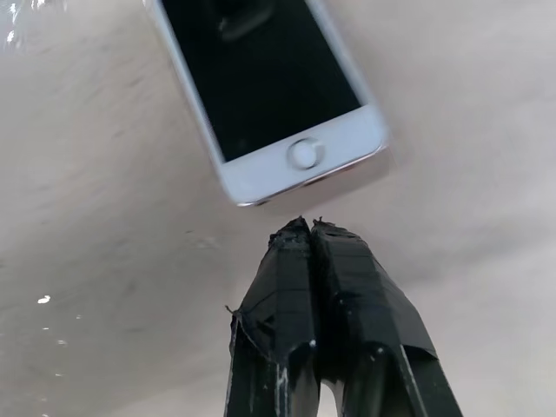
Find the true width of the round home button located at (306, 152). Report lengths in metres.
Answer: 0.012 m.
